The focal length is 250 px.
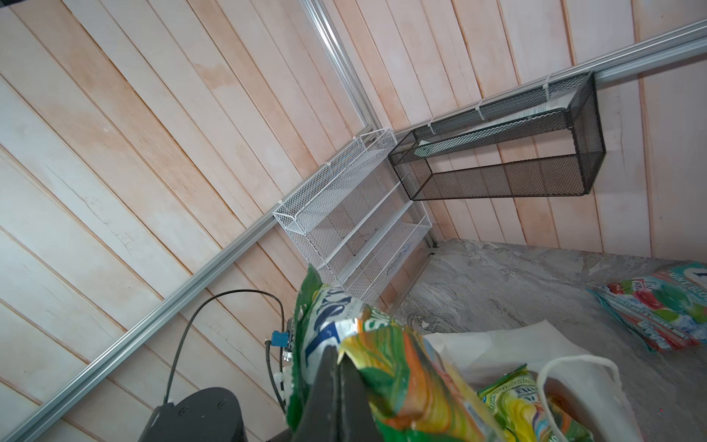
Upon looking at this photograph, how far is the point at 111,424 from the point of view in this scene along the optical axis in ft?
1.540

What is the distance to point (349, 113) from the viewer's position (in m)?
0.721

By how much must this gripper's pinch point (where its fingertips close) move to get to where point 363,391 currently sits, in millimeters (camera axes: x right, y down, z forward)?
(8, -5, -26)

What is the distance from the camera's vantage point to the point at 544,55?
1.368 feet

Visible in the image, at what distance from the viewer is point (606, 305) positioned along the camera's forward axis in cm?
44.5

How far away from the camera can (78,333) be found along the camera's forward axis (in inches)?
17.51

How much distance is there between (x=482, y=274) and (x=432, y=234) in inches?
9.34

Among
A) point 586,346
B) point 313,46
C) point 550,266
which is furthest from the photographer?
point 313,46

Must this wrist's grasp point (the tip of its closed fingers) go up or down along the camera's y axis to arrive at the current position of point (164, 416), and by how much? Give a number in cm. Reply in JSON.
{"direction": "down", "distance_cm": 8.1}

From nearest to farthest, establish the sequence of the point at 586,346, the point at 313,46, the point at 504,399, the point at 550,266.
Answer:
the point at 504,399 < the point at 586,346 < the point at 550,266 < the point at 313,46

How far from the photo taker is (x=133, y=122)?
0.479m

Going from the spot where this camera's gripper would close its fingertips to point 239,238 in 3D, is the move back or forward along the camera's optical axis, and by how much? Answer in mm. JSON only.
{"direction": "forward", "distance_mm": 442}

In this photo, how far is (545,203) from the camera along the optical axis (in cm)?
55.5

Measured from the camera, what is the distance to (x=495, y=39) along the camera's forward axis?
449 millimetres

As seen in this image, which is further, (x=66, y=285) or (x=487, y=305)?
(x=487, y=305)

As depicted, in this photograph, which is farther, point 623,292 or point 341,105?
point 341,105

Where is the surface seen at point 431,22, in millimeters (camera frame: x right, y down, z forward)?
(195, -371, 501)

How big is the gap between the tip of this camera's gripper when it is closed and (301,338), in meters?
0.015

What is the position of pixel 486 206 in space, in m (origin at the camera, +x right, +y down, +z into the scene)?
(0.405, -0.028, 0.664)

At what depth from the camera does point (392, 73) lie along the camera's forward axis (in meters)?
0.625

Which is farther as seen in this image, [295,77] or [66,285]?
[295,77]

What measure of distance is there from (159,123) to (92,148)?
117 millimetres

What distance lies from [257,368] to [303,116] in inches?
23.77

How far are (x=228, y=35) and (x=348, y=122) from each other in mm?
347

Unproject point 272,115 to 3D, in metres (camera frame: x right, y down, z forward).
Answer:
(-0.159, -0.234, 0.611)

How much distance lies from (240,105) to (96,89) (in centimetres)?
24.9

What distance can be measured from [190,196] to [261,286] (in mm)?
248
